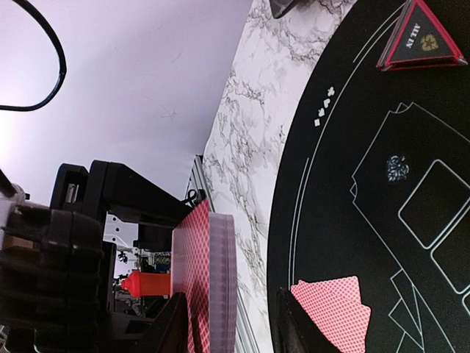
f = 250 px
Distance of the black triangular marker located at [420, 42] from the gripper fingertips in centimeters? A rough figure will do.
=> 19 centimetres
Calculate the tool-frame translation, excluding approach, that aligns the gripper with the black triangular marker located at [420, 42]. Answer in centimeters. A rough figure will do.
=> 12 centimetres right and 11 centimetres up
